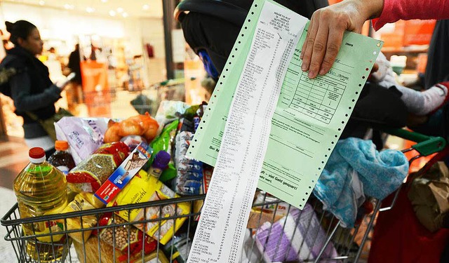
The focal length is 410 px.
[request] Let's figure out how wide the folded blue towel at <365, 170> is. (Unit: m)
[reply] 0.37
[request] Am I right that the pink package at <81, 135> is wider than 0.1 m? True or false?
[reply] true
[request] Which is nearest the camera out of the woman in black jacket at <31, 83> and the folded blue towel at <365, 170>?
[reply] folded blue towel
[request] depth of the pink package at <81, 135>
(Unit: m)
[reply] 1.70
